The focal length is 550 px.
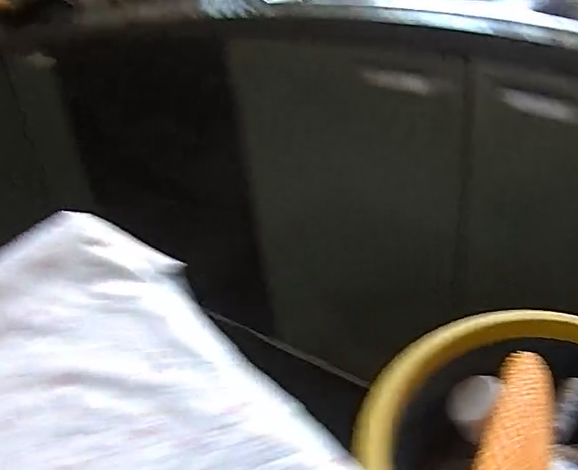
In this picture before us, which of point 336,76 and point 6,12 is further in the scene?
point 6,12

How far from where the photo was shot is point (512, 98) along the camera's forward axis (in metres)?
0.59

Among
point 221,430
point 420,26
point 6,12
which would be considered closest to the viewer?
point 221,430

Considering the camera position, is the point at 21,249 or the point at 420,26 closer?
the point at 21,249

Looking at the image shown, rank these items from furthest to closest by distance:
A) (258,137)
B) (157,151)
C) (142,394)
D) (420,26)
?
(157,151) > (258,137) > (420,26) > (142,394)

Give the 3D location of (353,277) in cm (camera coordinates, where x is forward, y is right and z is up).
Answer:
(93.1, 10.8, -7.1)

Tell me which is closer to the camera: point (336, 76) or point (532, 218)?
point (532, 218)

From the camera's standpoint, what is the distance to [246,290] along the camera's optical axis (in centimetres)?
117.1

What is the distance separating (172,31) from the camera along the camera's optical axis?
89.1cm

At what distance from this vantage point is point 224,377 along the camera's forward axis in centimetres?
28.6

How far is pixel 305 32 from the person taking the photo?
732mm

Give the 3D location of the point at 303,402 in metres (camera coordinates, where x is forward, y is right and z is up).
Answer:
(1.081, 0.029, -0.336)

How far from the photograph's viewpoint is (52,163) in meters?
1.46

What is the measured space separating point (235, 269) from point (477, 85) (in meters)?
0.68

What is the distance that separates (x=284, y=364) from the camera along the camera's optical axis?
1184 mm

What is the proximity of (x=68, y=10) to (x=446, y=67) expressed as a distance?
1.20 m

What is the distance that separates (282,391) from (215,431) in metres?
0.89

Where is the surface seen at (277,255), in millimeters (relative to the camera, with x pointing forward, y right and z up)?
(1034, -21, -38)

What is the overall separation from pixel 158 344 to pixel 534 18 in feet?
1.91

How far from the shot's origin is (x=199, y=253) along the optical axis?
121.0 centimetres

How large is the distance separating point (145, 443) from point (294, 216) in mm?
712

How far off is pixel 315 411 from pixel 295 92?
0.62m

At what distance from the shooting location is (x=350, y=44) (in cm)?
70.0
